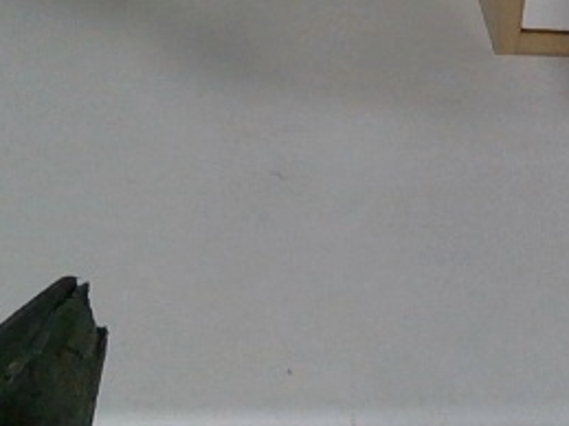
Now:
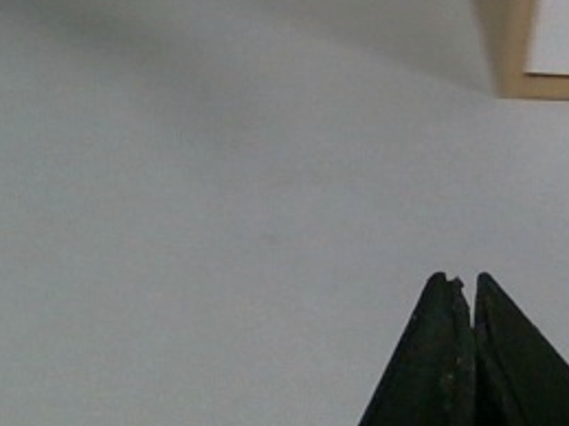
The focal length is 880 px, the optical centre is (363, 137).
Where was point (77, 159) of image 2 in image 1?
[92, 109]
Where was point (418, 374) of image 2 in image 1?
on the gripper
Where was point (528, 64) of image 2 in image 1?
[524, 22]
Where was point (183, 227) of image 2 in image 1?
[195, 166]
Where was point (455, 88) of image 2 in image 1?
[454, 47]
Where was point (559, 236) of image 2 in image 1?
[554, 173]
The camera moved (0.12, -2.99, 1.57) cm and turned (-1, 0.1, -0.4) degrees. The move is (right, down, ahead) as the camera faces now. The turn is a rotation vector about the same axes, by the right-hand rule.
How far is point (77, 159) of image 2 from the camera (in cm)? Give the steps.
Match in image 1: (92, 109)
Lens distortion: small
Corrected for the turn = (92, 109) rotated by (1, -0.1, 0.4) degrees = (90, 92)
Parallax in y = 92 − 159 = -67 px
Pixels from centre = 92 − 137 = -45 px
Depth = (focal length × move down − pixels from centre × move ahead) ÷ parallax = (880 × (-2.99) − (-45) × 1.57) ÷ (-67) = (-2631.2 − (-70.65)) ÷ (-67) = -2560.55 ÷ (-67) = 38.2 cm
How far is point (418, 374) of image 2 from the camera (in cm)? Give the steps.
Match in image 1: it moves with the camera, so can't triangulate
Depth ≈ 7.9 cm
